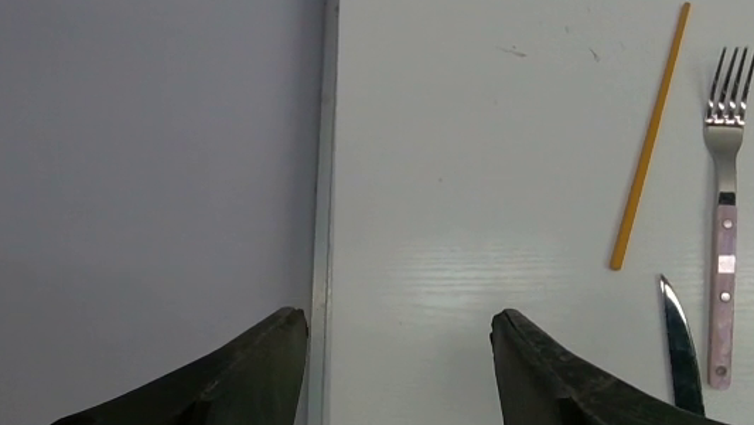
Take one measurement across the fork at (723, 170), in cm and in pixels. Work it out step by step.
Physical size ≈ 19.9 cm
Edges: (708, 356), (733, 52)
Size in pixels = √((733 - 708)² + (356 - 52)²) = 305 px
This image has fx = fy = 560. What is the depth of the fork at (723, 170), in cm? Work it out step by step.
Distance from the camera = focal length · physical size / size in pixels = 560 · 19.9 / 305 = 36.5 cm
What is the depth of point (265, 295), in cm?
39.2
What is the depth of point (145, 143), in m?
0.418
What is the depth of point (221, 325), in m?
0.396
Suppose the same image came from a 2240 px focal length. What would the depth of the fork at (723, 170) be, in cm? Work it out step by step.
Distance from the camera = focal length · physical size / size in pixels = 2240 · 19.9 / 305 = 146.2 cm
